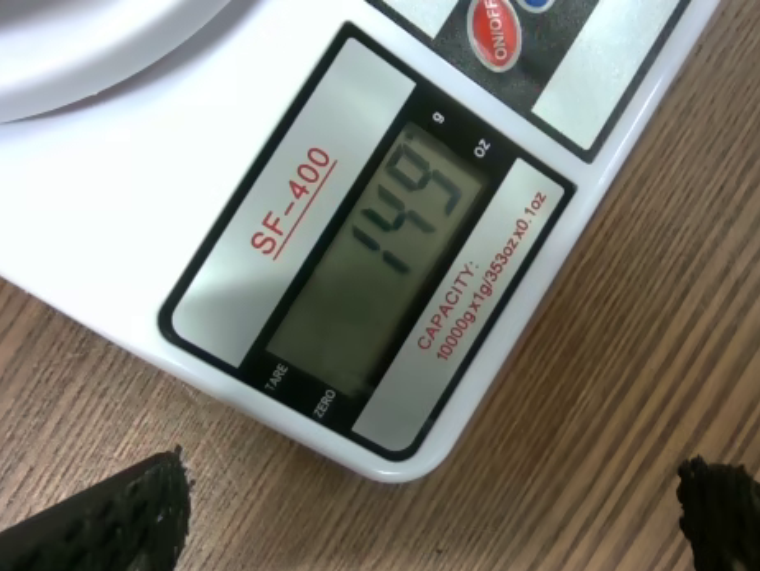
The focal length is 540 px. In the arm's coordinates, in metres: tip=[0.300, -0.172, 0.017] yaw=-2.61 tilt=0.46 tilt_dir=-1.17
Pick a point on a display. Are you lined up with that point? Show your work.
Display: at (412, 208)
Going straight down, the gripper lands at: (440, 463)
Error right in the image ≈ -0.006 m
Error up in the image ≈ 0.051 m
Image right, in the arm's axes = (cos(yaw), sin(yaw)) = (cos(-2.61), sin(-2.61)) = (-0.862, -0.507)
Image up, in the arm's axes = (-sin(yaw), cos(yaw)) = (0.507, -0.862)
Move = error right × image right + error up × image up = -0.006 × (-0.862, -0.507) + 0.051 × (0.507, -0.862) = (0.031, -0.041) m
Goal = tip + move = (0.300, -0.172) + (0.031, -0.041) = (0.331, -0.213) m
Length of the move = √(0.031² + (-0.041)²) = 0.051 m
Lined up (within 0.02 m)? 0.051 ≥ 0.02, so no
